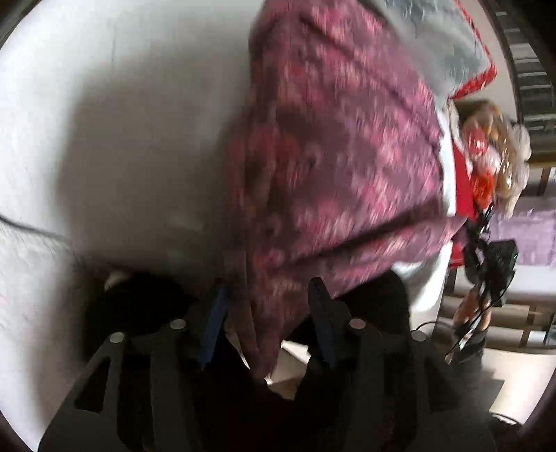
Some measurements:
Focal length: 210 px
Between pixel (200, 339) and pixel (321, 152), which is further from where the shot was taken? Reply in plain English. The farther one is pixel (321, 152).
Looking at this photo, is pixel (135, 102) or pixel (369, 247) farther from where the picture was taken? Reply in plain English. Pixel (369, 247) is further away.
How far is pixel (321, 152) located from pixel (200, 339), in centimetres? Reply in plain English. Straight line: 15.3 centimeters.
What is the true 3D distance from pixel (369, 247) to pixel (135, 102), in centimetres? Reply in plain English. approx 23.5 centimeters
